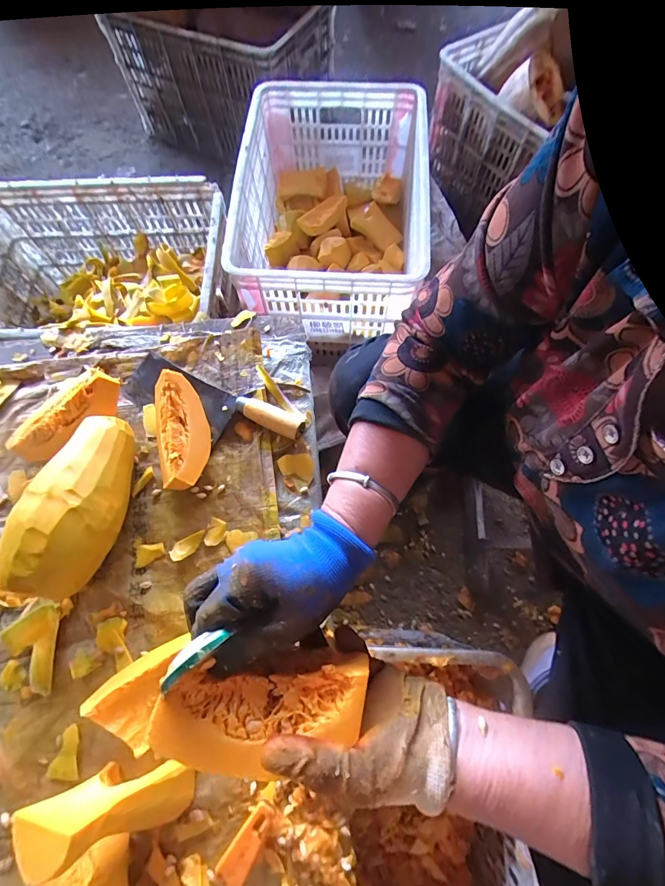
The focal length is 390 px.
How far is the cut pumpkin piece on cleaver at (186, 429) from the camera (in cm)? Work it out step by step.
Edge pixels: (174, 371), (184, 490)
Actual span ≈ 15.7 cm
Span in the image = √((184 − 174)² + (490 − 371)²) = 119 px
Depth = focal length × actual span ÷ span in the image = 390 × 15.7 ÷ 119 = 51.5 cm
